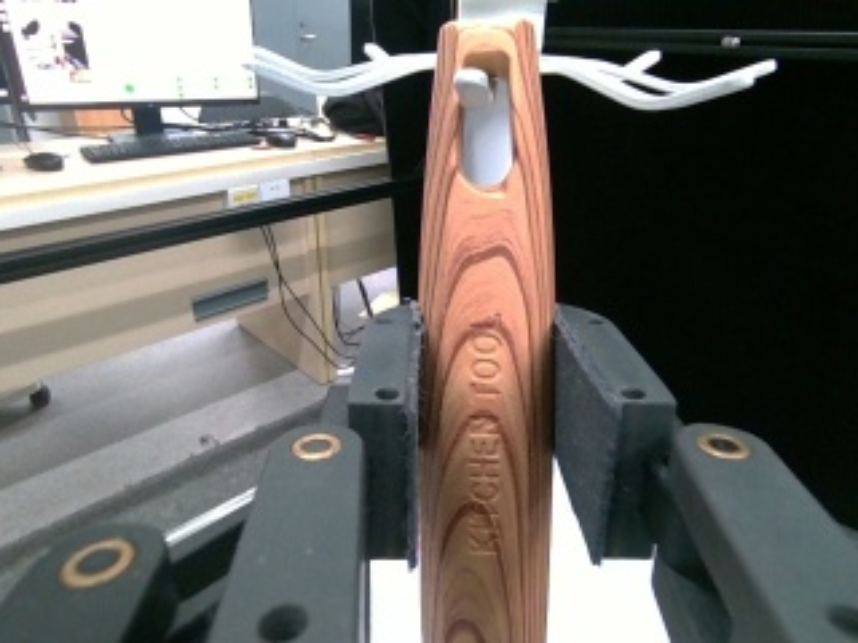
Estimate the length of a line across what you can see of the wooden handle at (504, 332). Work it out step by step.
Actual size ~ 2.2 cm
Opposite edges: (427, 332), (550, 332)
Apparent size = 550 - 427 = 123 px
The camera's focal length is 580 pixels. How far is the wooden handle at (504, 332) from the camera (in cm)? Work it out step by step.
Distance = focal length * actual size / apparent size = 580 * 2.2 / 123 = 10.4 cm
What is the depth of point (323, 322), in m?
1.710
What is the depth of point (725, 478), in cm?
6.5
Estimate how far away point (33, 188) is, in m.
1.135
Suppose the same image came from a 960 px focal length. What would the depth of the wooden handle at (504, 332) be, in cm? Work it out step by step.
Distance = focal length * actual size / apparent size = 960 * 2.2 / 123 = 17.2 cm
